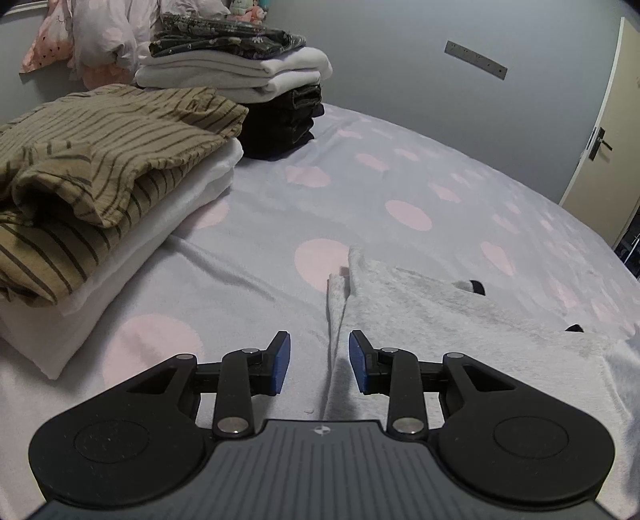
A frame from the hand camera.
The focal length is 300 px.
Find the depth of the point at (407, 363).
That's 9.1 cm.

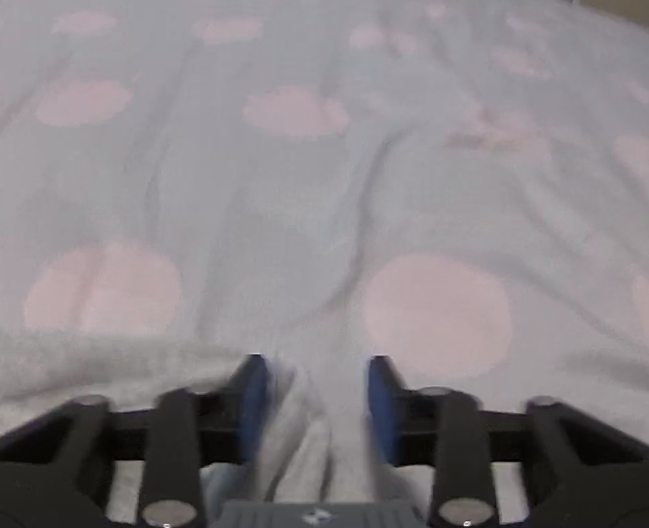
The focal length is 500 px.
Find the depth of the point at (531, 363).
That's 19.6 cm.

